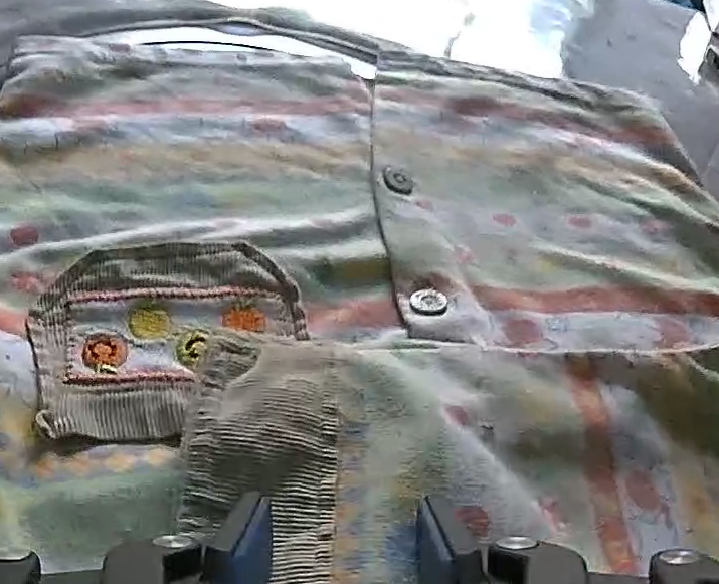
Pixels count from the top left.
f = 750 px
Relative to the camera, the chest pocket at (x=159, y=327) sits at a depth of 21.6cm.
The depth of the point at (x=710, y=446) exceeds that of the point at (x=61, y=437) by 4.1cm.
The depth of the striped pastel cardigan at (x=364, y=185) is 29.3cm.
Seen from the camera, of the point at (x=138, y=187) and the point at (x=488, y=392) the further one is the point at (x=138, y=187).
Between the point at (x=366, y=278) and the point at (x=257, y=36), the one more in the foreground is the point at (x=366, y=278).
